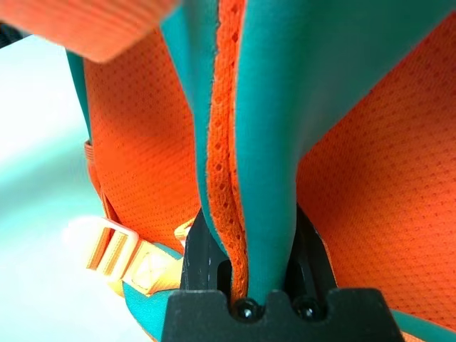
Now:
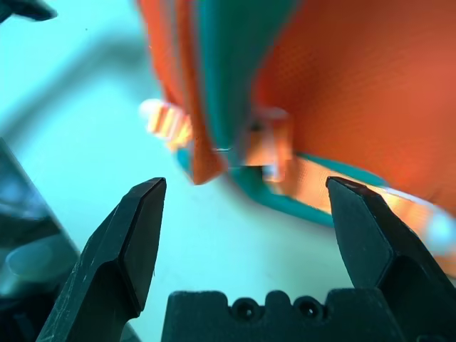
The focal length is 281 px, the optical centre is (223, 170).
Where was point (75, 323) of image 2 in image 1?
on the gripper
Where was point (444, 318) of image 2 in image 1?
on the gripper
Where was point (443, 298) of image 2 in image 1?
on the gripper
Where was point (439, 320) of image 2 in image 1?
on the gripper
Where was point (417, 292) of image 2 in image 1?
on the gripper
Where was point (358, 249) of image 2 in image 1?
on the gripper
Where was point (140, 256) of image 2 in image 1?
on the gripper
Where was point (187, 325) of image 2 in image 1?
on the gripper
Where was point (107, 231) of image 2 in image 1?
on the gripper
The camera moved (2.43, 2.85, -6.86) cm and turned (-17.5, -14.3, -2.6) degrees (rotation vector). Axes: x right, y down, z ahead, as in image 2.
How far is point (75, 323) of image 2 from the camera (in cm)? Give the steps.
Same point in image 1: it moves with the camera, so can't triangulate
Depth ≈ 6.4 cm
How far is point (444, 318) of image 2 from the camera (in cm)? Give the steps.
Same point in image 1: it moves with the camera, so can't triangulate
Depth ≈ 6.2 cm
